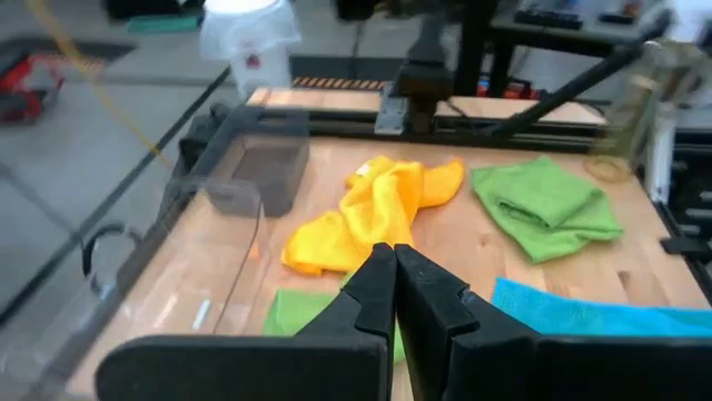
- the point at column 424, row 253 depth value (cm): 50
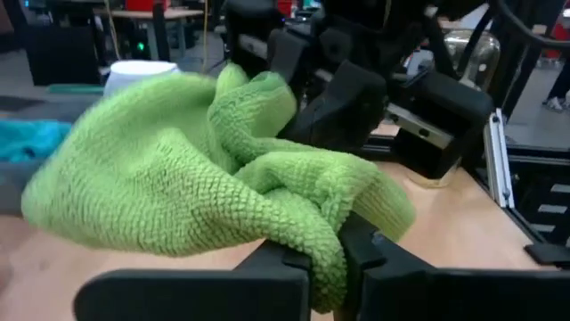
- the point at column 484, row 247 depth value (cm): 33
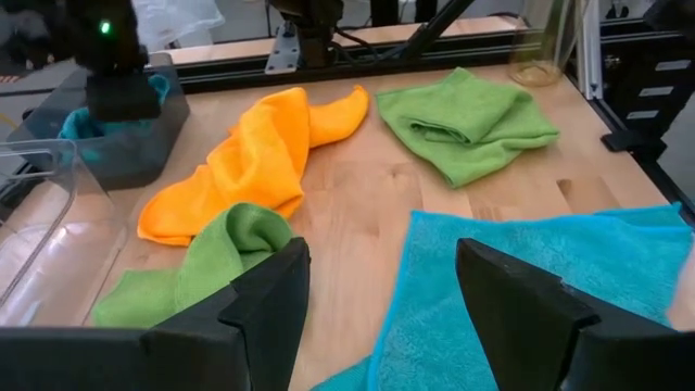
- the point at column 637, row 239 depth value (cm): 28
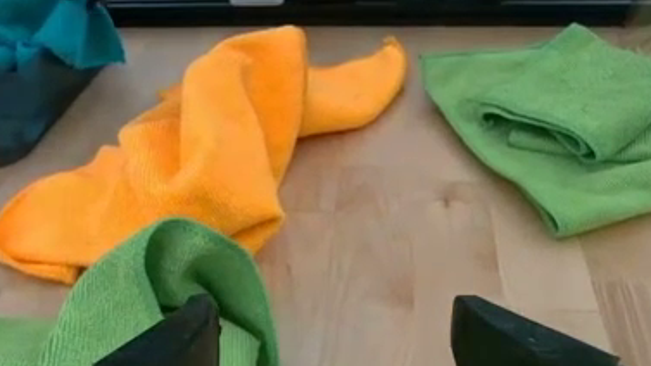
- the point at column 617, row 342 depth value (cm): 28
